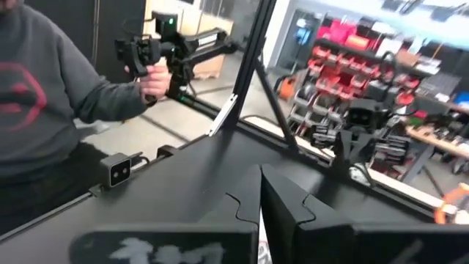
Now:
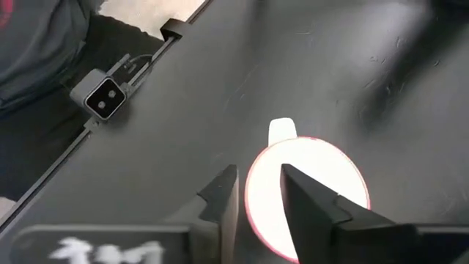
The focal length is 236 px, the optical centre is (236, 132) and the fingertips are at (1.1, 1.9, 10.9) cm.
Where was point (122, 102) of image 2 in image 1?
[126, 179]
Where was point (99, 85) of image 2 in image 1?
[122, 160]
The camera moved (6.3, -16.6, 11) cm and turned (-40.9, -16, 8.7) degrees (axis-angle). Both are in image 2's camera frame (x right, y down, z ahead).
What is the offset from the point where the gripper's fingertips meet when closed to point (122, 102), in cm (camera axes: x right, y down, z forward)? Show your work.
Match in image 1: (126, 179)
Lens distortion: small
Without the rotation = (126, 179) rotated by (40.9, 16, -8.7) degrees = (189, 14)
Disparity in y = 14 - 102 = -88 px
Pixels from centre = 14 - 132 = -118 px
Depth = (focal length × move down - pixels from centre × move ahead) / disparity = (236 × (-16.6) - (-118) × 11) / (-88) = (-3917.6 - (-1298)) / (-88) = -2619.6 / (-88) = 29.8 cm
Right of the camera = (x - centre x) × depth / focal length = (122 - 236) × 29.8 / 236 = -14.4 cm
Down from the camera = (y - centre y) × depth / focal length = (102 - 132) × 29.8 / 236 = -3.8 cm
From the fingertips = (right, down, depth) - fingertips = (-14.4, -3.8, 29.8) - (1.1, 1.9, 10.9) = (-15.5, -5.7, 18.9) cm
Between the fingers? no
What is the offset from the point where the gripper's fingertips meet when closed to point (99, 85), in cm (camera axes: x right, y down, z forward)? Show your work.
Match in image 1: (122, 160)
Lens distortion: small
Without the rotation = (122, 160) rotated by (40.9, 16, -8.7) degrees = (178, -7)
Disparity in y = -7 - 85 = -92 px
Pixels from centre = -7 - 132 = -139 px
Depth = (focal length × move down - pixels from centre × move ahead) / disparity = (236 × (-16.6) - (-139) × 11) / (-92) = (-3917.6 - (-1529)) / (-92) = -2388.6 / (-92) = 26.0 cm
Right of the camera = (x - centre x) × depth / focal length = (99 - 236) × 26.0 / 236 = -15.1 cm
Down from the camera = (y - centre y) × depth / focal length = (85 - 132) × 26.0 / 236 = -5.2 cm
From the fingertips = (right, down, depth) - fingertips = (-15.1, -5.2, 26.0) - (1.1, 1.9, 10.9) = (-16.2, -7.1, 15.1) cm
Between the fingers? no
